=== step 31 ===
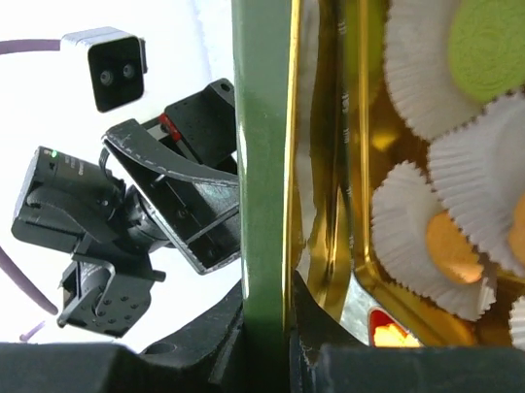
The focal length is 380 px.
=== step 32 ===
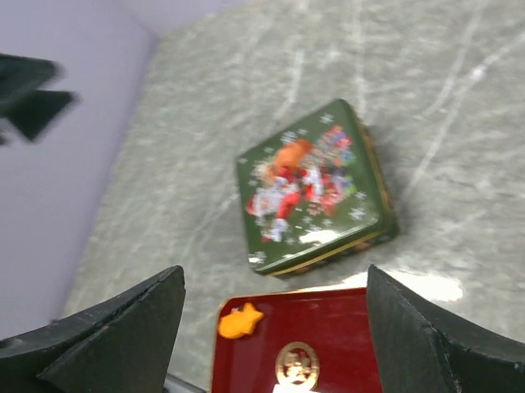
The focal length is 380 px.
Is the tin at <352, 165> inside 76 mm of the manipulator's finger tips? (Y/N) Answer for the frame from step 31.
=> N
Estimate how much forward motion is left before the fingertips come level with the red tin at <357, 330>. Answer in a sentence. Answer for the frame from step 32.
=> The forward offset of the red tin at <357, 330> from the gripper's fingertips along the gripper's axis is 102 mm.
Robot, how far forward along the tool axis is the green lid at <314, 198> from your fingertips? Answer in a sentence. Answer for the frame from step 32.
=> Depth-wise, along the approach, the green lid at <314, 198> lies in front of the fingers by 220 mm.
